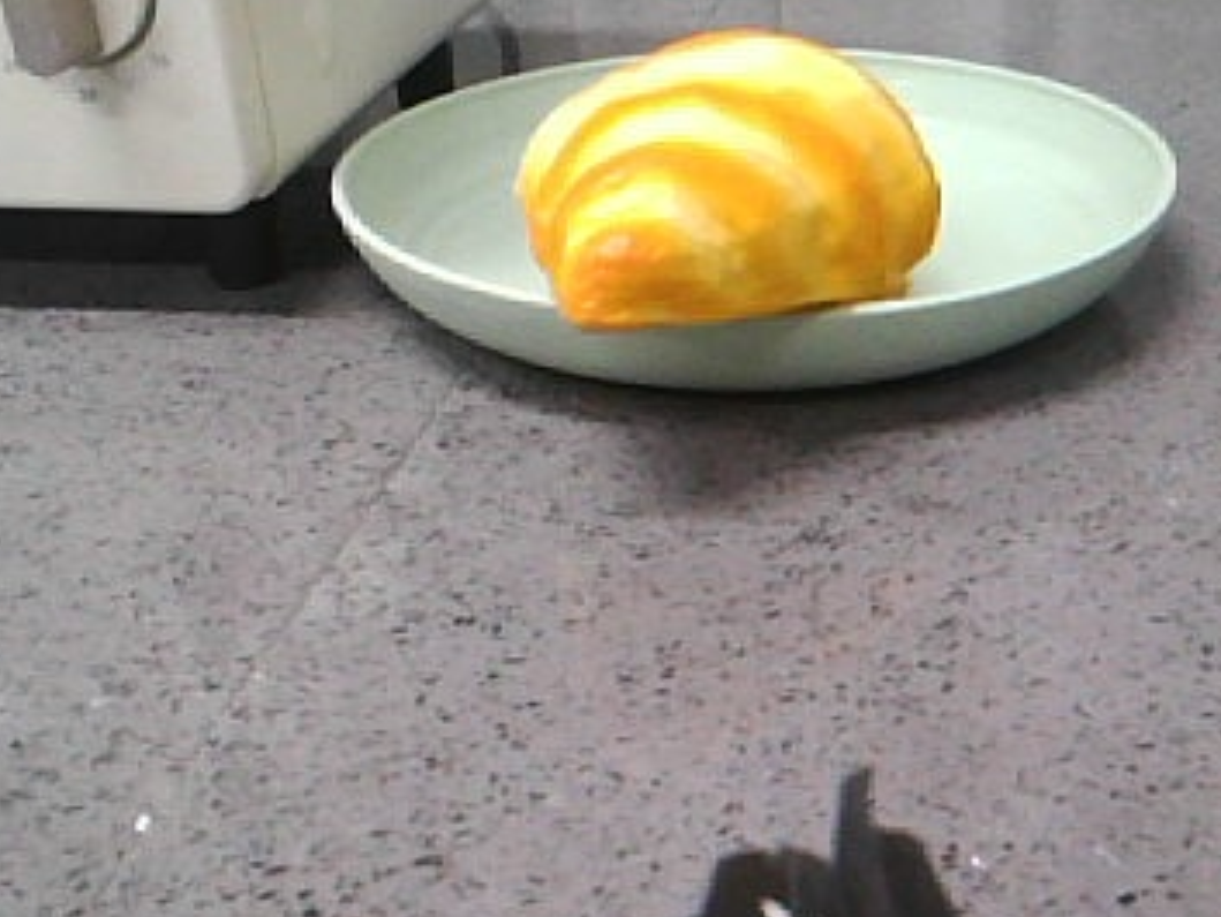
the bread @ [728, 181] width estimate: 7.9 cm.
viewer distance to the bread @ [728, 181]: 29.7 cm.
